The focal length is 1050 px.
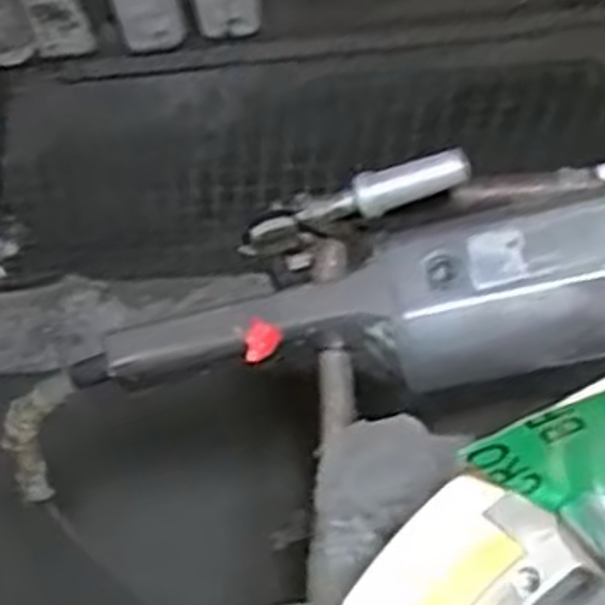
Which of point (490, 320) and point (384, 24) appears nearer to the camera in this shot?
point (490, 320)

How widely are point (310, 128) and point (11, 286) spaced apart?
18.77 inches

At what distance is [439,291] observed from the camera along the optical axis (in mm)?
592

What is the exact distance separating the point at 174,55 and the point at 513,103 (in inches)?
19.32

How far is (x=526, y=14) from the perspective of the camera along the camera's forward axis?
5.153 feet

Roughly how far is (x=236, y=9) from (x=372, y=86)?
0.220 m

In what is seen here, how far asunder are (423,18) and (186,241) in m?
0.500

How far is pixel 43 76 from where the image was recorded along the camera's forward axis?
1.615m

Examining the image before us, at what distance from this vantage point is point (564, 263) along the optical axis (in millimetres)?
577

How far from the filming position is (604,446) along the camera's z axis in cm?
43.1

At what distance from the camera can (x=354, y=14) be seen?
5.171ft

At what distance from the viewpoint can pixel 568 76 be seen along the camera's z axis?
60.25 inches

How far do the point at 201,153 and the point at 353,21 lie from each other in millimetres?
285

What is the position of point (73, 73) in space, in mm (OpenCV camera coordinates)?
(-343, -335, 1617)

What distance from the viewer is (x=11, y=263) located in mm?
1508

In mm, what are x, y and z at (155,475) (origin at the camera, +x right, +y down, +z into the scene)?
(-191, 224, 1340)

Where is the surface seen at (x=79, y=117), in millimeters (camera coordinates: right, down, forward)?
(-339, -274, 1637)

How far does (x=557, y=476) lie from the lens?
439 mm

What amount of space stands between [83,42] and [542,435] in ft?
4.348
